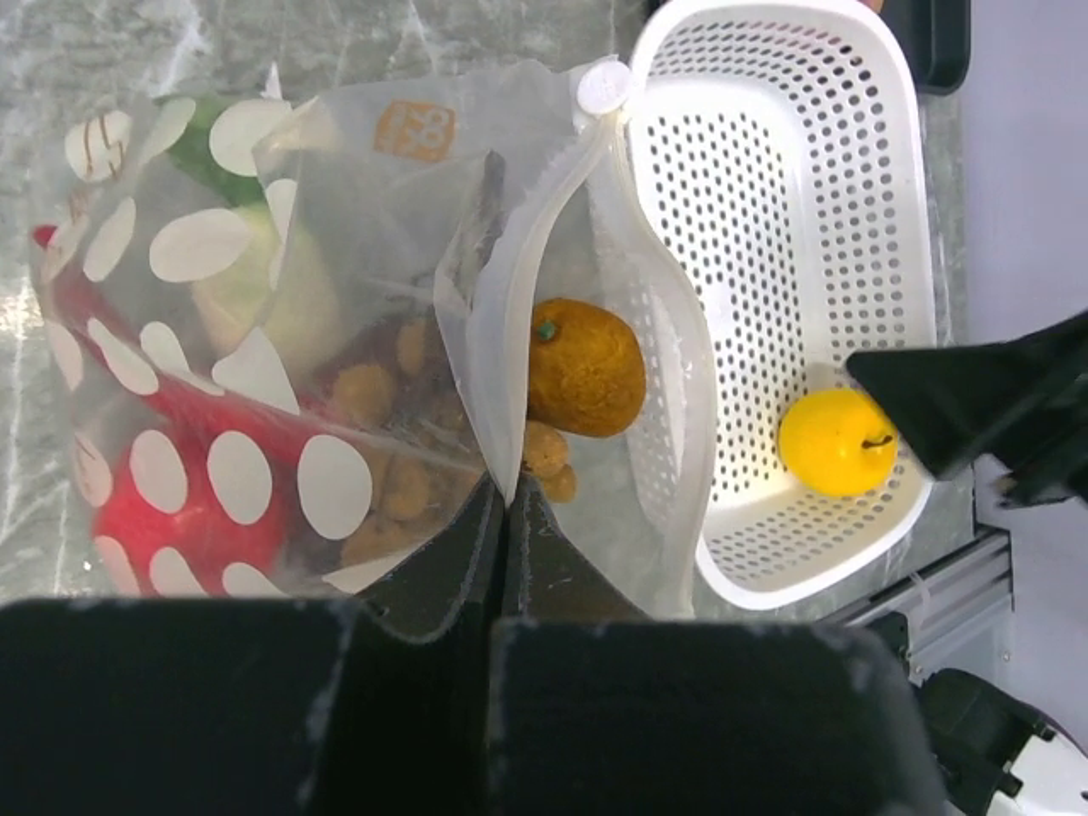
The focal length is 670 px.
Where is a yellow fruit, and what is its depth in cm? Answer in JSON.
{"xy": [837, 441], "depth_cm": 46.3}
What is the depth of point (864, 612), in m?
0.594
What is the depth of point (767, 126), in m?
0.482
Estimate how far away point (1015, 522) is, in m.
0.697
